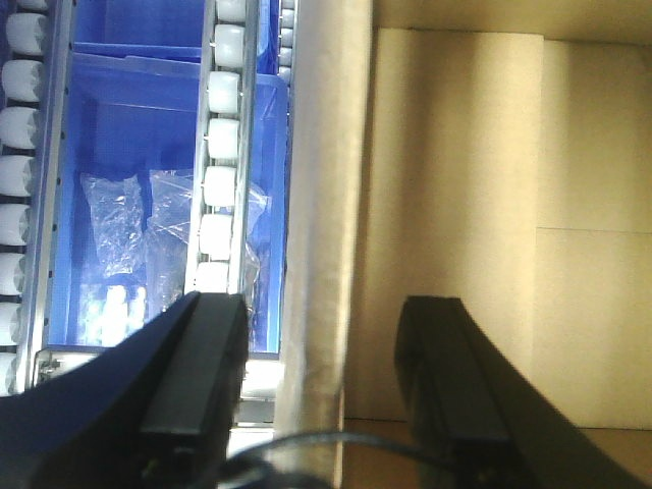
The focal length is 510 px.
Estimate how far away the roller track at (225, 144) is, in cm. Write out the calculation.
True size ≈ 4.2 cm
Edge pixels: (195, 143), (248, 146)
Apparent size = √((248 - 195)² + (146 - 143)²) = 53 px
Distance = focal length · true size / apparent size = 510 · 4.2 / 53 = 40.4 cm
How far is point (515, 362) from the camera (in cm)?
33.4
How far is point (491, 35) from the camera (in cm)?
34.7
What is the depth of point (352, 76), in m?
0.091
